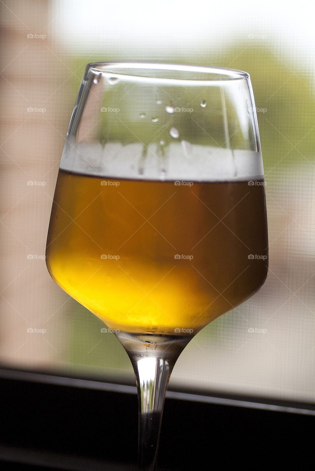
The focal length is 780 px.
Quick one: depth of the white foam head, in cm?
28.8 cm

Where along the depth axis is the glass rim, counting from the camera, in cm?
29.7 cm

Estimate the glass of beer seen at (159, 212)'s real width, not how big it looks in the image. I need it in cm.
8.1 cm

